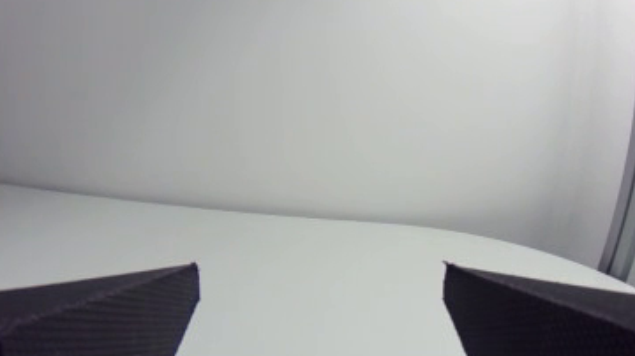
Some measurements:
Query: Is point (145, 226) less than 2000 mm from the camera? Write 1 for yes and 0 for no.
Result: 1
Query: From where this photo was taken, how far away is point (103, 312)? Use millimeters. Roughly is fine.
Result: I'd say 66 mm.
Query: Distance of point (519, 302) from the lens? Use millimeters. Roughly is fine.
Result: Approximately 74 mm.
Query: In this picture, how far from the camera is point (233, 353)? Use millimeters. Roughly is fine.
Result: That's 393 mm.
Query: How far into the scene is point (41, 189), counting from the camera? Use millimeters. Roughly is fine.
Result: 831 mm, roughly.
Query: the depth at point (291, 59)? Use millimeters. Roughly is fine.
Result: Point (291, 59) sits about 742 mm away.
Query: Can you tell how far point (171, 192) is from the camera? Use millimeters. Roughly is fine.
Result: About 828 mm from the camera.
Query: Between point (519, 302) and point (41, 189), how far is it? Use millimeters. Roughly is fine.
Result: The distance is about 1052 mm.
